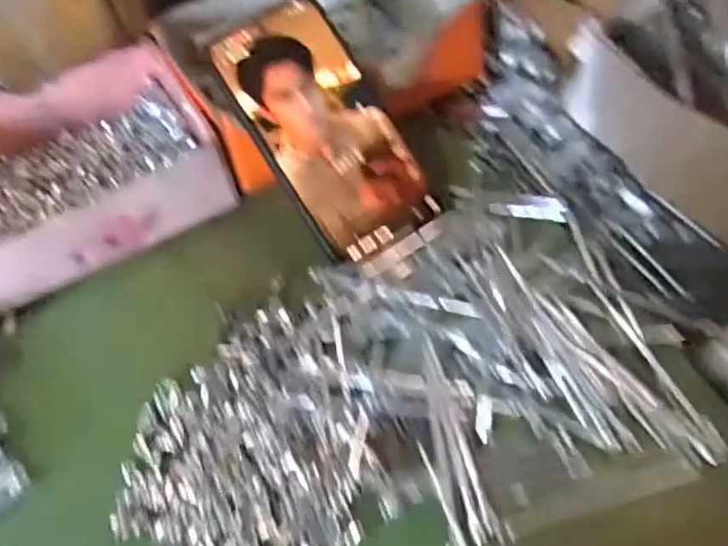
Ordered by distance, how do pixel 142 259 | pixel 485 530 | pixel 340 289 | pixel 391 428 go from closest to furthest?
pixel 485 530 → pixel 391 428 → pixel 340 289 → pixel 142 259

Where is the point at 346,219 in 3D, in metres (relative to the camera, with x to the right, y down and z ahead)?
(-0.010, -0.030, 0.352)

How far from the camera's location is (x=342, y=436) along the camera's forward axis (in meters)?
0.298

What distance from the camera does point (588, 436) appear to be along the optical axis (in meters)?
0.291

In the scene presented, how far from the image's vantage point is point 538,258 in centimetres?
33.3

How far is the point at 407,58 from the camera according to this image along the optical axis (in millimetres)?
379

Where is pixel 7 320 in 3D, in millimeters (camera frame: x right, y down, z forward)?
(-212, 28, 363)

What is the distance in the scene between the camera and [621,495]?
0.913 feet

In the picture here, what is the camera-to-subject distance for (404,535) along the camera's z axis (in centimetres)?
27.7

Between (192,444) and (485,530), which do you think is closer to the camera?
(485,530)

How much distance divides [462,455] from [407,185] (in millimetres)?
152

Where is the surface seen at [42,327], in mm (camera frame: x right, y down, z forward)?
(-189, 32, 359)

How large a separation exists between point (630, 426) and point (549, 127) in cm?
19.1

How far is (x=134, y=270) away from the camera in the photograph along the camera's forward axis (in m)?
0.376

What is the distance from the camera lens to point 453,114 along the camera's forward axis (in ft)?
1.413

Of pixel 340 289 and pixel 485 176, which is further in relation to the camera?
pixel 485 176

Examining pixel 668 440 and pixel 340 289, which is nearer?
pixel 668 440

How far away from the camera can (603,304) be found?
1.056 ft

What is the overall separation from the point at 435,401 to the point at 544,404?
5.0 cm

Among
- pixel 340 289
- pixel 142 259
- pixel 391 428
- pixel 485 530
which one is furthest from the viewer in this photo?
pixel 142 259

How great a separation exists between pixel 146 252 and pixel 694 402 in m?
0.306

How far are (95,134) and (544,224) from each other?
0.305 metres

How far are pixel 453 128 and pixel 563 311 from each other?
15.9 centimetres
